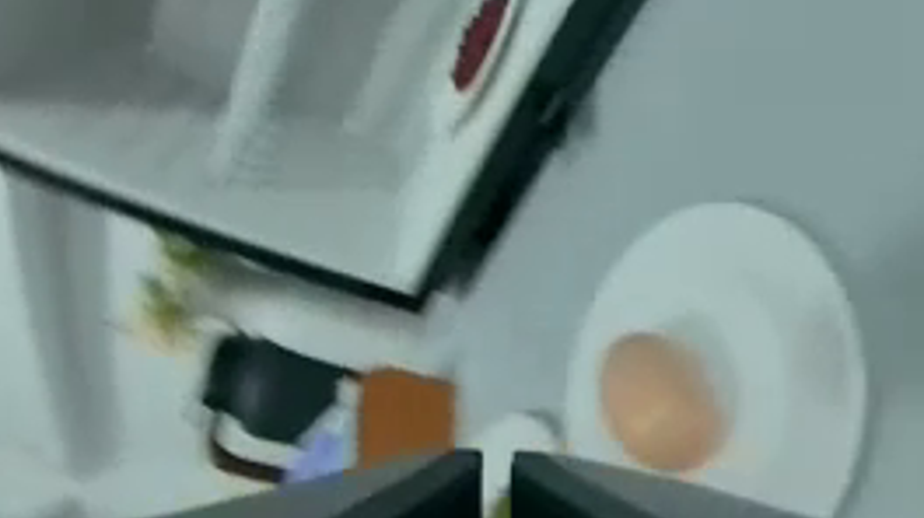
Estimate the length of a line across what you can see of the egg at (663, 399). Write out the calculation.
True size ≈ 3.7 cm
Edges: (611, 426), (705, 379)
Size in pixels = √((705 − 611)² + (426 − 379)²) = 105 px
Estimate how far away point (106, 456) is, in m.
1.621
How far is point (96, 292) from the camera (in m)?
1.159
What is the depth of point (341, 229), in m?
0.441
